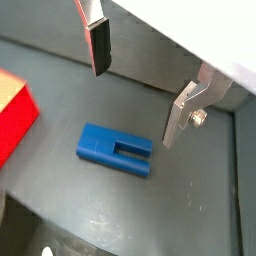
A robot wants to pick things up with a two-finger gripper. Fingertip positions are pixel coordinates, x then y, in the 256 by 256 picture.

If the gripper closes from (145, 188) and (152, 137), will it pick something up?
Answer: No

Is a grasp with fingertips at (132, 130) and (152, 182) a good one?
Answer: Yes

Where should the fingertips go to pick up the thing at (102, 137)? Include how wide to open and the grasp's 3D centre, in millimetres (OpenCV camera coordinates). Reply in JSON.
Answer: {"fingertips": [[108, 178], [120, 128]], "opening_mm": 61, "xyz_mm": [-14, 25, 223]}

